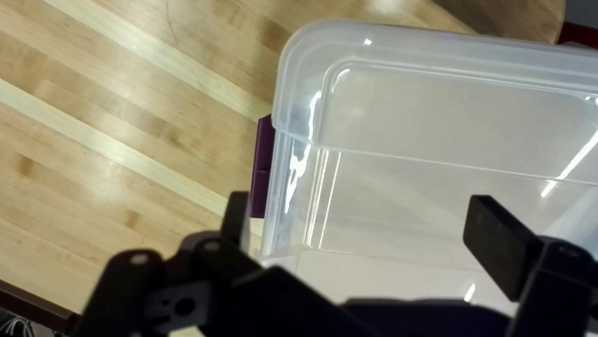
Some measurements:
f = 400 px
1. Would you say the spot at pixel (119,209) lies more than 84 centimetres from where the camera is? Answer yes or no.
no
2. Would you say the spot at pixel (445,329) lies more than 4 centimetres from where the camera is? Answer yes or no.
yes
3. Would you say the spot at pixel (295,40) lies more than 20 centimetres from where the camera is? Answer yes or no.
yes
4. Would you say the spot at pixel (149,20) lies more than 90 centimetres from where the camera is? Answer yes or no.
no
5. Would you say the spot at pixel (129,137) lies more than 30 centimetres from where the camera is? Answer yes or no.
yes
6. Would you say the spot at pixel (451,304) lies more than 7 centimetres from where the camera is? Answer yes or no.
yes
7. Guess how far the spot at pixel (75,265) is from the lens. [centimetres] No need to be exact.
Somewhere near 54 centimetres.
